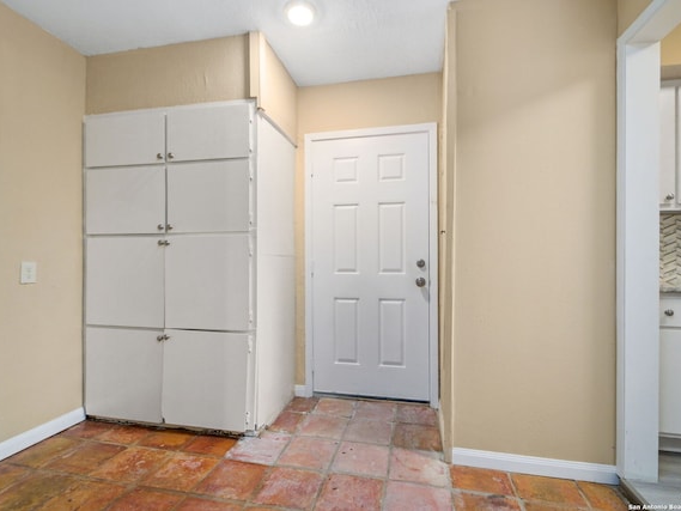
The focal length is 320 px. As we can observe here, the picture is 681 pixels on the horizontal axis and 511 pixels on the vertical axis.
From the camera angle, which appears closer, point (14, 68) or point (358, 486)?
point (358, 486)

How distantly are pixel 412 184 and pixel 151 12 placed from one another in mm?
1853

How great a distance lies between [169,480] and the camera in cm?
155

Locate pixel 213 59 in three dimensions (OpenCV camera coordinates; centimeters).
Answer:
(-78, -121, 200)

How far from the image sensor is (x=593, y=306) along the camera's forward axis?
1509 millimetres

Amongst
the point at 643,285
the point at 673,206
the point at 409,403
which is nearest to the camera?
the point at 643,285

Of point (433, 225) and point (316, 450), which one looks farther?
point (433, 225)

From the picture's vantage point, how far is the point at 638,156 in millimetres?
1416

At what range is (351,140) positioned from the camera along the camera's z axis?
2.45 meters

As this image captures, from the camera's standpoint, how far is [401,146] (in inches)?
93.2

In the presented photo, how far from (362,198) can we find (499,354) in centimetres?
141

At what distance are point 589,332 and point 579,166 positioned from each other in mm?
797

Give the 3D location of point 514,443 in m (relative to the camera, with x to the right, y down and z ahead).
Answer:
(0.87, 0.93, 1.58)

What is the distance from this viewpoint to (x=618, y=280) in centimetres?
148

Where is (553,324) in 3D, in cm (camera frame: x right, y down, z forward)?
(104, 34, 154)

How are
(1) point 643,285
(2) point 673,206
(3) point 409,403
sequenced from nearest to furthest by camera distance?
1. (1) point 643,285
2. (2) point 673,206
3. (3) point 409,403

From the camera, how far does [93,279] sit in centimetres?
212

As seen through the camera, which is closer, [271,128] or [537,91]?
[537,91]

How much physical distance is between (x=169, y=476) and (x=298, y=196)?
1885 millimetres

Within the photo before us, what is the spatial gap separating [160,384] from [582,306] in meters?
2.39

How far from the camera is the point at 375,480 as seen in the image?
153cm

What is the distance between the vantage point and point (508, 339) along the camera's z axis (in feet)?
5.21

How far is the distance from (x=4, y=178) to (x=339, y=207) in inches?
75.4
